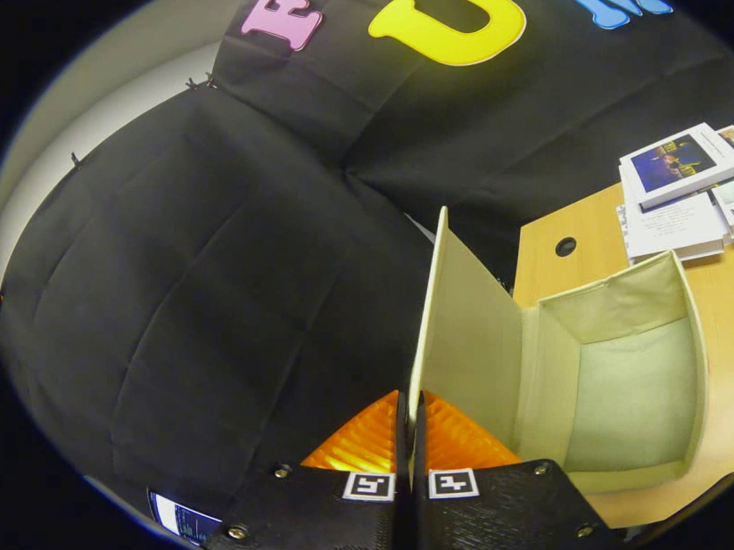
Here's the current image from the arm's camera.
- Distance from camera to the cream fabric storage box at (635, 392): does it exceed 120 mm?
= yes
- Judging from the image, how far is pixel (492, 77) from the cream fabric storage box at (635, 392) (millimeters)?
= 751
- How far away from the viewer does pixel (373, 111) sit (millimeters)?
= 696
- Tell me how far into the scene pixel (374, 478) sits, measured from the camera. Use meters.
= 0.065
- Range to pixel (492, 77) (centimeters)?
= 47.0
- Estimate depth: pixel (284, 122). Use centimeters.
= 84.0
